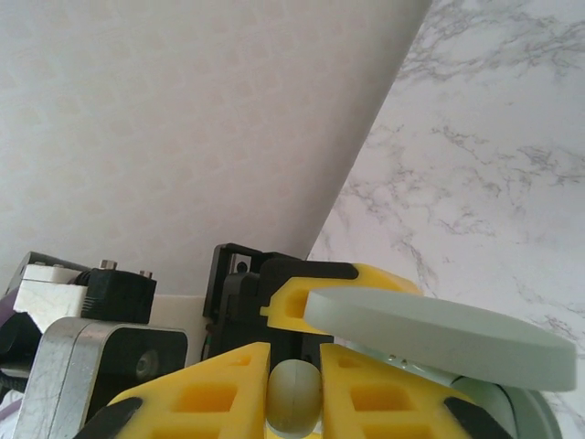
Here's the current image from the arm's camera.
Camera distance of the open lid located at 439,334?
It's 6.3 cm away.
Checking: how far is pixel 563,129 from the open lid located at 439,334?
Around 43.0 cm, point to point.
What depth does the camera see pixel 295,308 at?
13.1 cm or so.
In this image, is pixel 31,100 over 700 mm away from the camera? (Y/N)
N
